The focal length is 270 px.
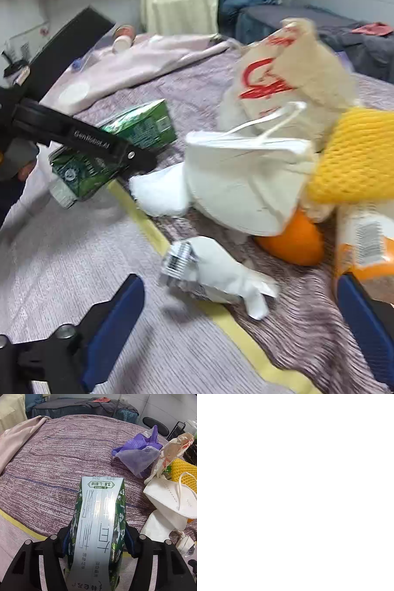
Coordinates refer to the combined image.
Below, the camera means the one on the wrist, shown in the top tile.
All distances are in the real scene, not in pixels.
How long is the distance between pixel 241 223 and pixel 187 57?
52.6 cm

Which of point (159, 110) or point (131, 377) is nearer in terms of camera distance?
point (131, 377)

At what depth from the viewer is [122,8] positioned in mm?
1607

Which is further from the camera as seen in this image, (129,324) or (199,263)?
(199,263)

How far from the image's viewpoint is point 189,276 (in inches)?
4.90

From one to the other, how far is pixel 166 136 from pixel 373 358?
0.779 ft

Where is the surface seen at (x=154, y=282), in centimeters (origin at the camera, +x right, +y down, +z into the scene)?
(-2.8, 5.2, 15.9)

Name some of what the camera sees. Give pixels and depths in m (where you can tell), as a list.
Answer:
- crumpled white wrapper (215, 273): 0.128 m
- orange-labelled bottle (376, 247): 0.123 m
- yellow foam net (367, 155)
- white face mask (241, 177): 0.178 m
- paper bag (293, 68): 0.185 m

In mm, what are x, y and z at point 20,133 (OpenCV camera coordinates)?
(-117, -41, 145)

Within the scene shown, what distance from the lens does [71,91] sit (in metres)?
0.478

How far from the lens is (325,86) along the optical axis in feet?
0.657

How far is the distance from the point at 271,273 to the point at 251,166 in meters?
0.081

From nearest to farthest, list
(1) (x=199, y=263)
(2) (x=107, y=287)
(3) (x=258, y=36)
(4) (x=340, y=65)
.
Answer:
(1) (x=199, y=263), (2) (x=107, y=287), (4) (x=340, y=65), (3) (x=258, y=36)

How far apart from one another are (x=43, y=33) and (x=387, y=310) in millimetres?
2272

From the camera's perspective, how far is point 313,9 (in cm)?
176.5

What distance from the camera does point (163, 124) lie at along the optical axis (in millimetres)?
246

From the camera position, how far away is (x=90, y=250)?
18.5 centimetres

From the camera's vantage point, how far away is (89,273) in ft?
0.558
